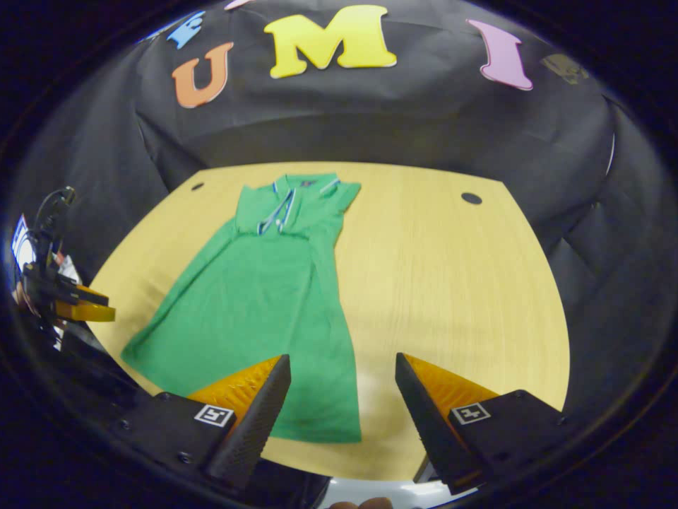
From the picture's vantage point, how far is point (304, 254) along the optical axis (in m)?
0.362

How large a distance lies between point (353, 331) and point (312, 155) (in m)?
0.598

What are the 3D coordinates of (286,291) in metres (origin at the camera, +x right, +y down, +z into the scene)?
(-0.074, 0.059, 0.312)

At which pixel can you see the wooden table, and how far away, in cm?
[448, 283], 30.3 cm

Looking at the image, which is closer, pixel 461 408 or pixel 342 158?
pixel 461 408

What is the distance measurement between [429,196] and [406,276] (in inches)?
10.43

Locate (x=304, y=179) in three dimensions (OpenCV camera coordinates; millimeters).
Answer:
(-93, -227, 576)

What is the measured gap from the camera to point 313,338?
10.21 inches

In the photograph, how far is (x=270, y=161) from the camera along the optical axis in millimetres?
688

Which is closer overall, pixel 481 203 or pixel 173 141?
pixel 481 203

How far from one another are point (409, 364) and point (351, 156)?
641mm

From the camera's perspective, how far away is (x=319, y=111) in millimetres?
509

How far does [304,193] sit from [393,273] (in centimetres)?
31.3

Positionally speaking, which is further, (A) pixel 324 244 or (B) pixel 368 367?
(A) pixel 324 244

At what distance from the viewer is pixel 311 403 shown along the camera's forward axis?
0.201 meters

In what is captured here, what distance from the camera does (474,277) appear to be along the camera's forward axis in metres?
0.305

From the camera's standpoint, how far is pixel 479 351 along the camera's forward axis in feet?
0.725

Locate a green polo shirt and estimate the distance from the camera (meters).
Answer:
(265, 297), 0.306 meters

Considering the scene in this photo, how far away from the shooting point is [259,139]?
2.024 ft
